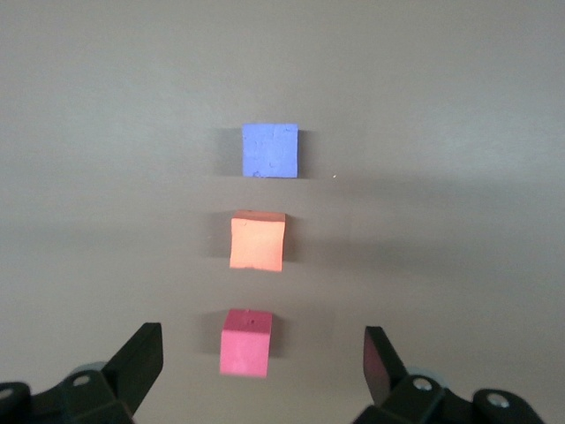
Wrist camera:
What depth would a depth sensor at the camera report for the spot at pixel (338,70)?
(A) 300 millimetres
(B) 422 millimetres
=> (B) 422 millimetres
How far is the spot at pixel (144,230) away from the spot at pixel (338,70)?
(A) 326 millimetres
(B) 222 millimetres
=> (A) 326 millimetres
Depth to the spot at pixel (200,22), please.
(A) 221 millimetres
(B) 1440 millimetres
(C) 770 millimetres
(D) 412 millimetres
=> (D) 412 millimetres
